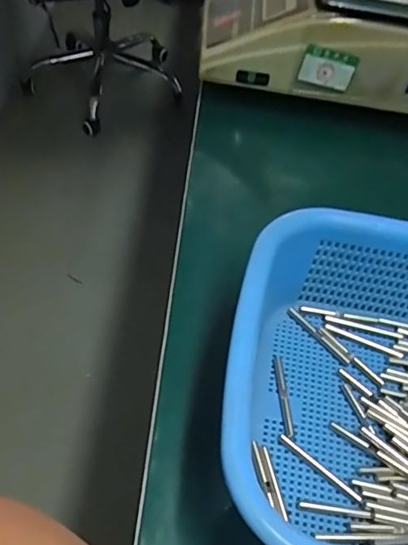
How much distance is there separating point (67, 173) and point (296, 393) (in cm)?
144.1

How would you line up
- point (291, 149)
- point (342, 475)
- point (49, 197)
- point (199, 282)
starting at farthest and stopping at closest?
point (49, 197) → point (291, 149) → point (199, 282) → point (342, 475)

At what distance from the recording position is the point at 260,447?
10.57 inches

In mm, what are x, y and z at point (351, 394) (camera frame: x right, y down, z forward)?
(92, 76, 300)

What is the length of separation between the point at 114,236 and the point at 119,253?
0.060 meters

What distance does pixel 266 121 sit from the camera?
0.534 meters

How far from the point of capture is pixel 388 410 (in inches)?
11.50

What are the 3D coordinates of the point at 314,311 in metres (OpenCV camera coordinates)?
(0.076, 0.028, 0.339)

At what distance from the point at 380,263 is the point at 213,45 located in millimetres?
272

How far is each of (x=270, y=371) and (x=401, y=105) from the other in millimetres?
311

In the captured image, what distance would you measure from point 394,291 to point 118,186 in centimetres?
143.9

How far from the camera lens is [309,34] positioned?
0.452m

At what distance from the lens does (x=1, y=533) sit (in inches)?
7.21

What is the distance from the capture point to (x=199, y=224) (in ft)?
1.293

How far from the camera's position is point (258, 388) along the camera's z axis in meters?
0.297

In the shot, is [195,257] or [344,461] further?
[195,257]

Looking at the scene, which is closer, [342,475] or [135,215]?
[342,475]

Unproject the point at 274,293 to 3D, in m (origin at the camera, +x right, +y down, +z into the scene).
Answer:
(0.045, 0.015, 0.315)

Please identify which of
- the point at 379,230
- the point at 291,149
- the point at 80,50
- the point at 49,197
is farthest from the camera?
the point at 80,50

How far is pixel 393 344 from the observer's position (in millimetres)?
327

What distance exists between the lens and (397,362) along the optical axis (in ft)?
1.044

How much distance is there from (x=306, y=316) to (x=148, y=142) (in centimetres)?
149.1

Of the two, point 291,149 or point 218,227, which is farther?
point 291,149
